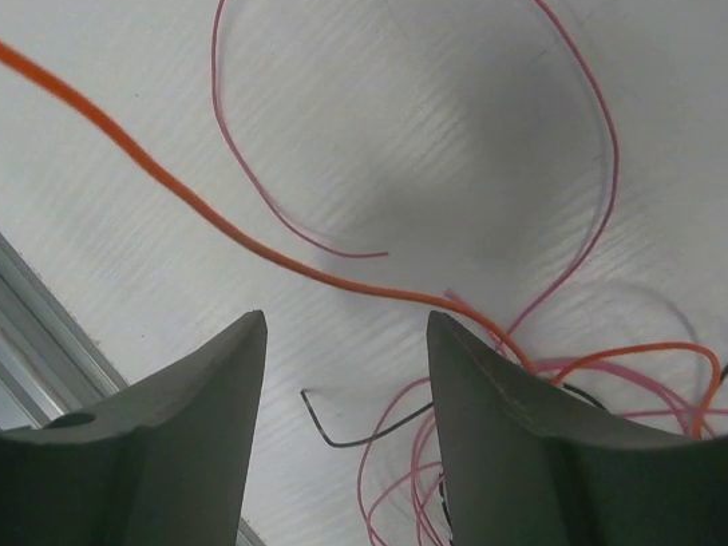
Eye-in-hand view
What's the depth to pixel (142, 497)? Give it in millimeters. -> 63 millimeters
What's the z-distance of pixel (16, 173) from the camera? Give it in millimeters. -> 201 millimeters
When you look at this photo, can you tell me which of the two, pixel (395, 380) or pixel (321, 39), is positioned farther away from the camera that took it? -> pixel (395, 380)
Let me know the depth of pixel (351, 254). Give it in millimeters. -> 180 millimeters
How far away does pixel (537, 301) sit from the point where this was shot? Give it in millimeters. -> 170 millimeters
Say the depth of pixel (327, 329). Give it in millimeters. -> 190 millimeters
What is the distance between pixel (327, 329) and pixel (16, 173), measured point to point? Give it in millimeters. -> 138 millimeters
